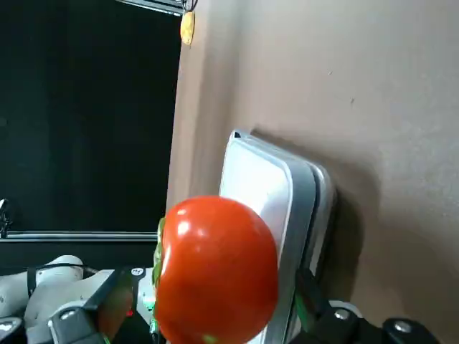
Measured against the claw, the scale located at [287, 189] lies right.
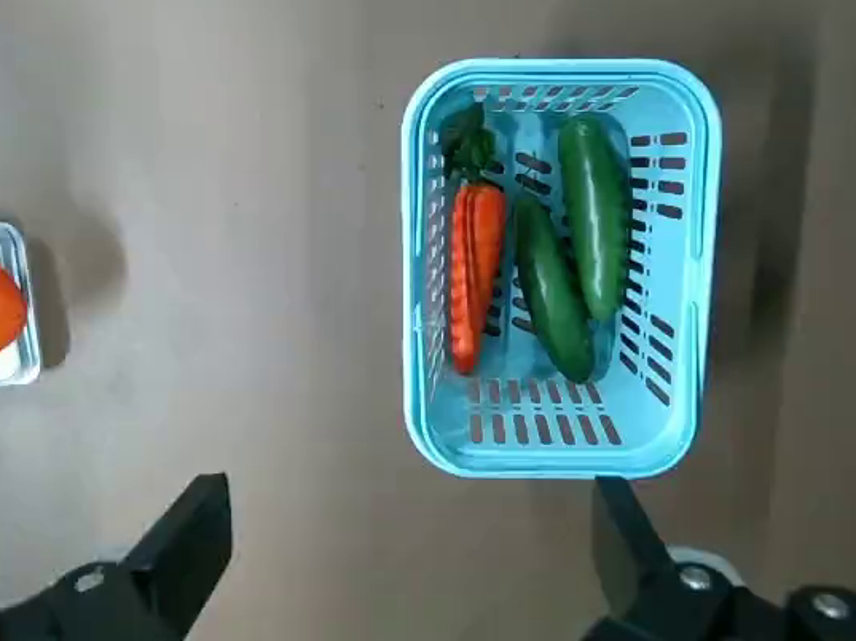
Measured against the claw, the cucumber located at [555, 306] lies right.
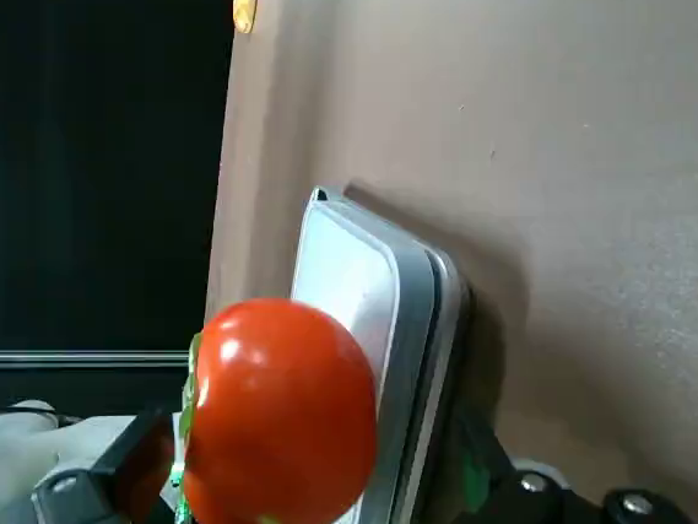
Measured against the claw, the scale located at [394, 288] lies right.
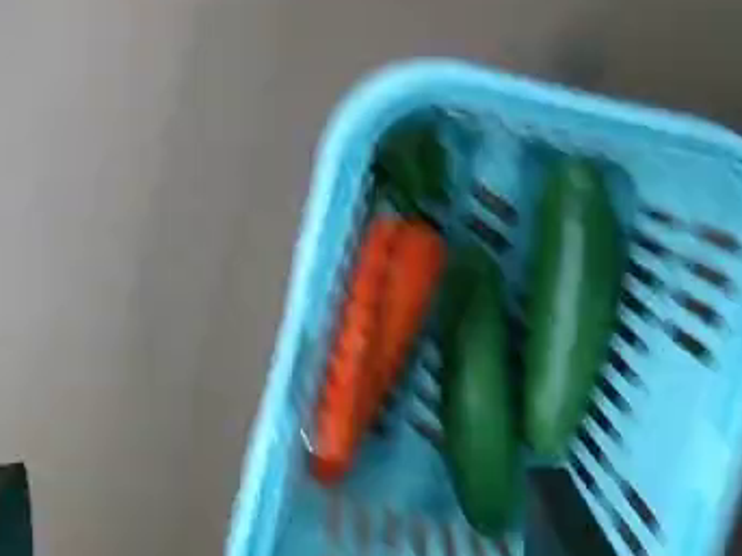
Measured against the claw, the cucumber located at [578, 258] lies right.
